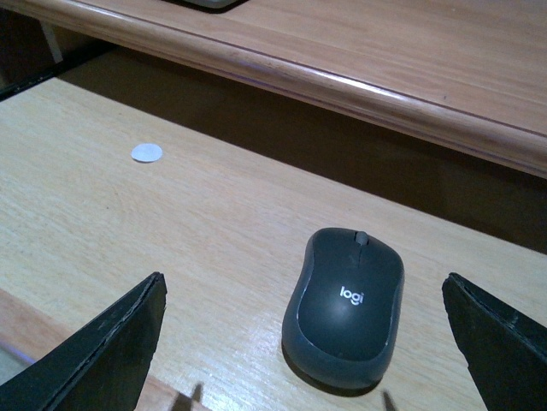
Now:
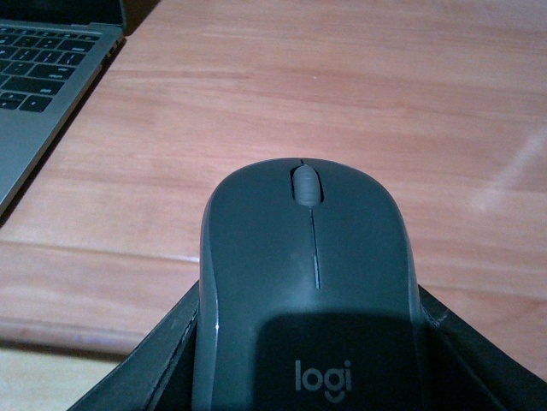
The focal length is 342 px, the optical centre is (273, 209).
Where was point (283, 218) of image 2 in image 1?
moved
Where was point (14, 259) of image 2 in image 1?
[224, 27]
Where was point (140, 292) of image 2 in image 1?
[306, 53]
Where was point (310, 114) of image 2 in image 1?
[437, 24]
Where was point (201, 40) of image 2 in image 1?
out of view
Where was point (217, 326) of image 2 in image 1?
moved
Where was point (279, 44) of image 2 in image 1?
out of view
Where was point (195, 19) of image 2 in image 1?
out of view
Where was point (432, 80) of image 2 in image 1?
out of view
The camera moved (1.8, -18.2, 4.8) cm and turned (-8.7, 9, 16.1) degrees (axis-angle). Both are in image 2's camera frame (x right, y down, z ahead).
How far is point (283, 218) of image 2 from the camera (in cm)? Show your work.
In image 1: it moved, so can't triangulate
Depth ~ 8.4 cm
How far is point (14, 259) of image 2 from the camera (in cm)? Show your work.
In image 1: (224, 27)
Lens distortion: small
With the camera's turn undone = (224, 27) rotated by (8.7, -9, -16.1) degrees = (95, -24)
Disparity in y = -24 - 259 = -283 px
Pixels from centre = -24 - 209 = -233 px
Depth = (focal length * move down - pixels from centre * move ahead) / disparity = (342 * (-18.2) - (-233) * 4.8) / (-283) = (-6224.4 - (-1118.4)) / (-283) = -5106 / (-283) = 18.0 cm
